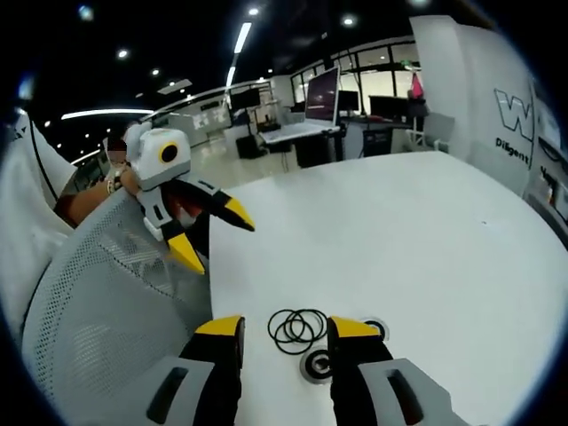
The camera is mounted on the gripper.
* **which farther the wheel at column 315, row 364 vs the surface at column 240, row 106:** The surface at column 240, row 106
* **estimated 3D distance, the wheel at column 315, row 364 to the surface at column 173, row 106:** 5.10 m
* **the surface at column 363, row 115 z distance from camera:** 1.93 m
